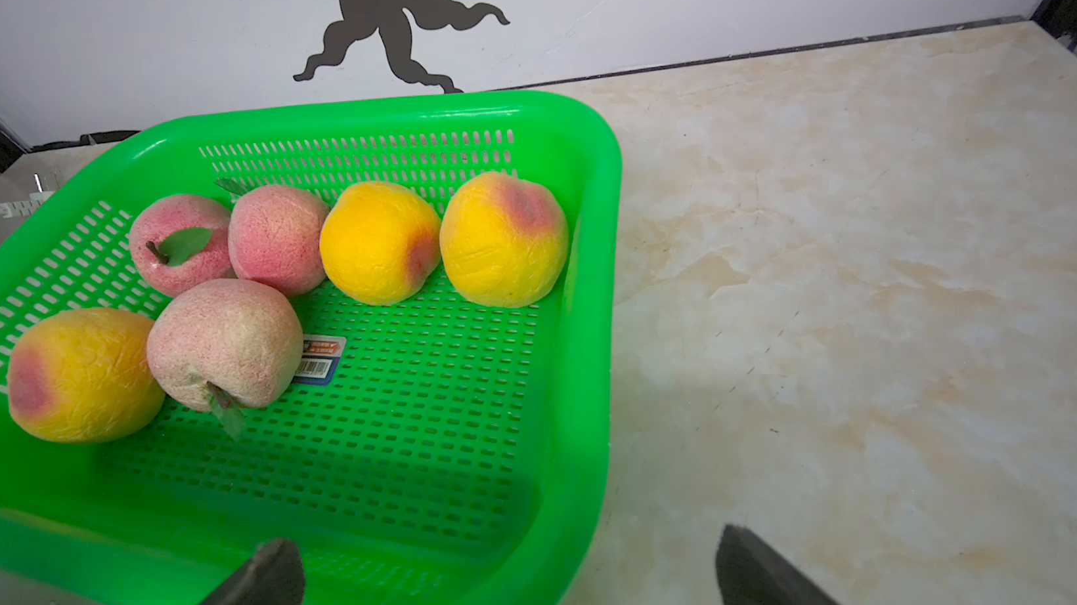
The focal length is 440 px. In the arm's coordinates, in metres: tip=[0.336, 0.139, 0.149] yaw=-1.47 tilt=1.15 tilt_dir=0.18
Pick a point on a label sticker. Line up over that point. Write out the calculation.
Label sticker: pixel (323, 347)
Where the gripper would land: (541, 596)
Gap right in the image ≈ -0.155 m
Gap up in the image ≈ 0.152 m
Image right, in the arm's axes = (cos(yaw), sin(yaw)) = (cos(-1.47), sin(-1.47)) = (0.101, -0.995)
Image up, in the arm's axes = (-sin(yaw), cos(yaw)) = (0.995, 0.101)
Move = gap right · image right + gap up · image up = -0.155 · (0.101, -0.995) + 0.152 · (0.995, 0.101) = (0.136, 0.170) m
Target = tip + move = (0.336, 0.139) + (0.136, 0.170) = (0.472, 0.309) m
Length of the move = √(0.136² + 0.170²) = 0.218 m
Lined up before moving (within 0.02 m)? 0.218 ≥ 0.02, so no
